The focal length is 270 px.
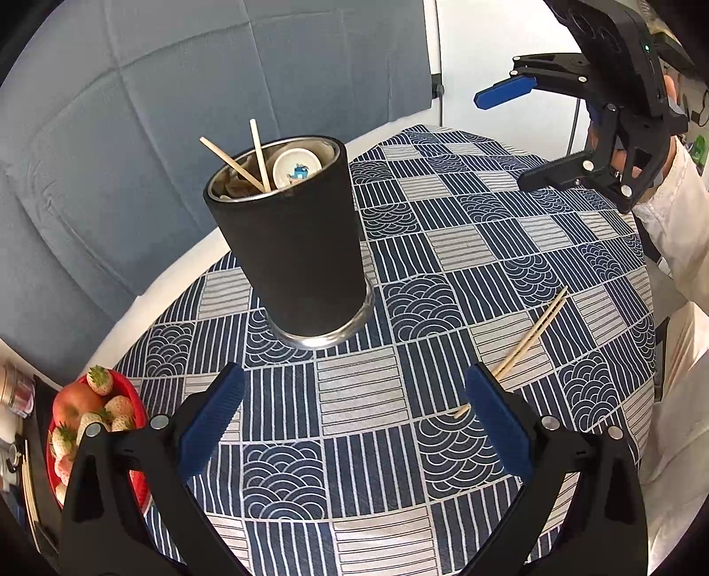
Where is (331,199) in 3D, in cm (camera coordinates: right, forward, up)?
(-1.4, 16.6, 5.6)

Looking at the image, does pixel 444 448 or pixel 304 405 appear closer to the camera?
pixel 444 448

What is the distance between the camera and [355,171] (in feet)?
1.51

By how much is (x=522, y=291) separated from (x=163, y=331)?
439mm

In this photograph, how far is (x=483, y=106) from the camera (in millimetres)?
175

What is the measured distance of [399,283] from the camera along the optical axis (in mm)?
297

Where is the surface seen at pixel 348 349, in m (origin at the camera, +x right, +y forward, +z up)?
(-0.005, 0.254, -0.058)

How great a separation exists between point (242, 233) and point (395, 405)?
0.585 feet

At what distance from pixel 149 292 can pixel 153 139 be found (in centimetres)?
23.0

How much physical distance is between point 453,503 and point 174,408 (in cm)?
28.0

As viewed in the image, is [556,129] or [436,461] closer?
[436,461]

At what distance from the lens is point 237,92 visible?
0.30 m

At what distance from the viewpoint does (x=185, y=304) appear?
1.018 feet

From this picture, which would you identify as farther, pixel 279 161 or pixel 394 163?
pixel 394 163

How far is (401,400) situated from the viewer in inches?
8.47

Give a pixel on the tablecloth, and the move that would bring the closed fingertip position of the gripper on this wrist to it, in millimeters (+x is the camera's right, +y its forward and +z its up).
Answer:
(364, 398), offset (9, 90, -60)

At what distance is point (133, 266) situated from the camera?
0.31 metres

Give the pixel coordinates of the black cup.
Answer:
(292, 247)

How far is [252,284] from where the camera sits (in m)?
0.21

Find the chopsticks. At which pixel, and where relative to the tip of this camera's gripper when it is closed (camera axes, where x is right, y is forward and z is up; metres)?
(527, 341), offset (0.172, 0.097, -0.018)
